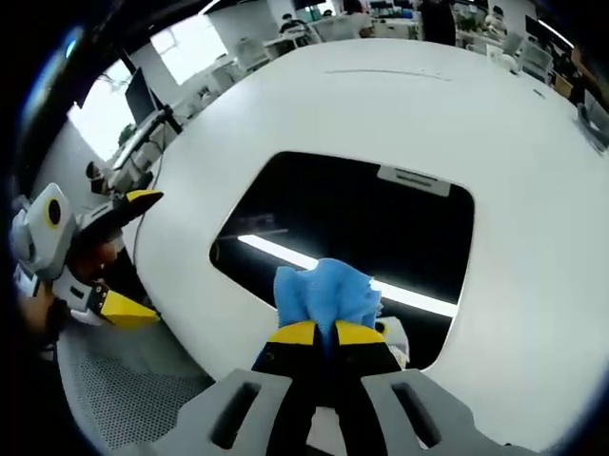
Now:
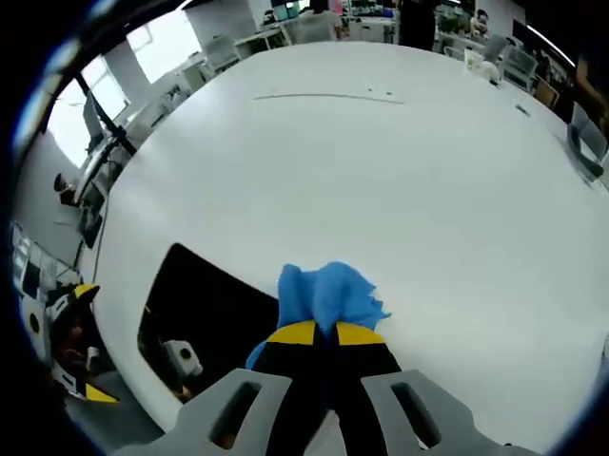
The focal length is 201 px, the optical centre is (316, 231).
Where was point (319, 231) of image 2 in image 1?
[420, 137]
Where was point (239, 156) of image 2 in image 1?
[331, 101]
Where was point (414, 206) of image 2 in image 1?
[475, 131]
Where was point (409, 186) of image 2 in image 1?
[469, 121]
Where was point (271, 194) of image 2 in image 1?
[373, 118]
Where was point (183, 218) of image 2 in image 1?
[282, 139]
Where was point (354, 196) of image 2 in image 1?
[436, 122]
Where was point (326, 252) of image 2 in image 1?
[430, 147]
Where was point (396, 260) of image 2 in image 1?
[475, 155]
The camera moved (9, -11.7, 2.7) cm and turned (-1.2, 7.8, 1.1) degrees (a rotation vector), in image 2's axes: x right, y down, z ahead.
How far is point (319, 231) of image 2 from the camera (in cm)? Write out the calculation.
Match in image 1: (420, 137)
Lens distortion: too large to triangulate
Estimated depth ≈ 17.9 cm
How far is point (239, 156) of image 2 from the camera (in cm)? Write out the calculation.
Match in image 1: (331, 101)
Lens distortion: too large to triangulate
Estimated depth ≈ 25.1 cm
